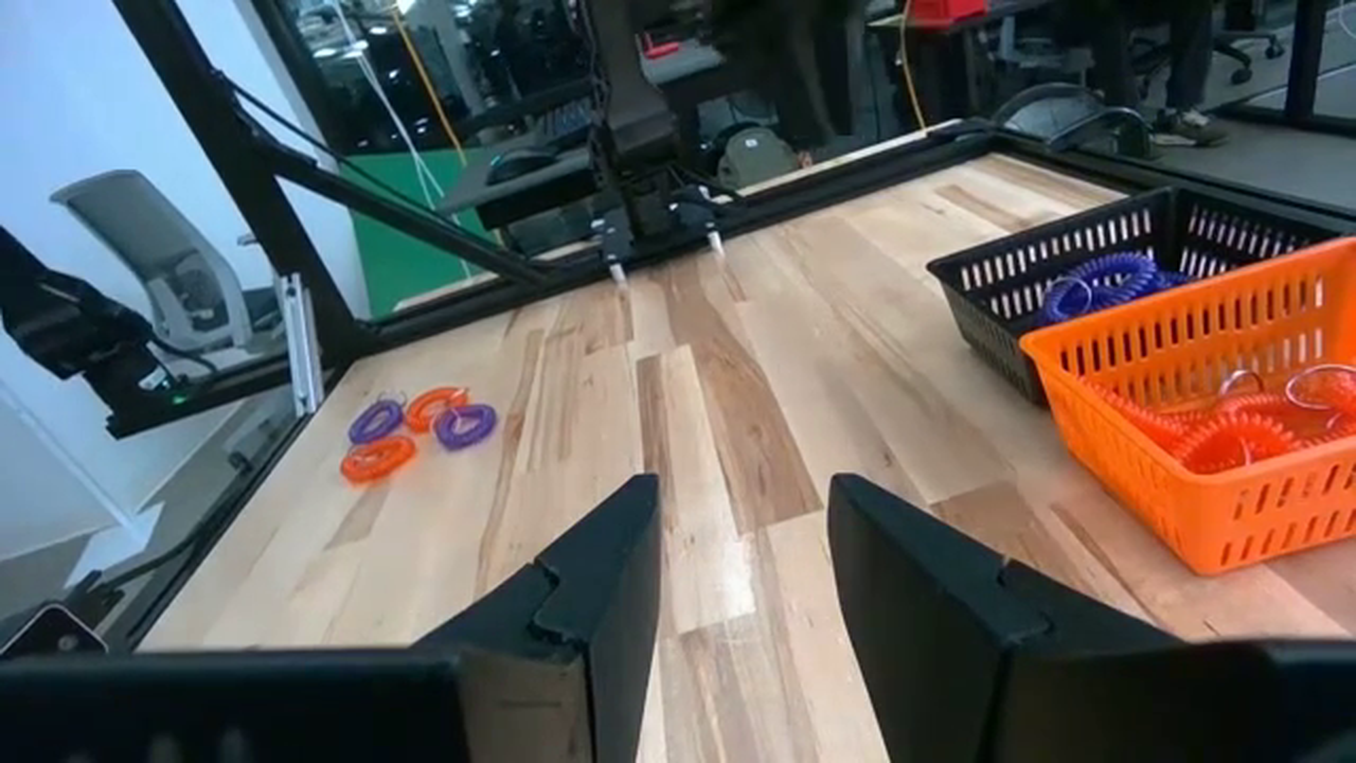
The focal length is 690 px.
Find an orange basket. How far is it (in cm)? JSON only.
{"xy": [1263, 318], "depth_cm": 30.4}
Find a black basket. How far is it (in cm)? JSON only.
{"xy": [1202, 234], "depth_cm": 38.0}
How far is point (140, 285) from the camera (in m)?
2.364
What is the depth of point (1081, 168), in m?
0.590
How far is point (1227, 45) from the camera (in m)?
3.007
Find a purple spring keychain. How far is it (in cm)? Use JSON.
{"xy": [462, 424], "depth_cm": 51.4}
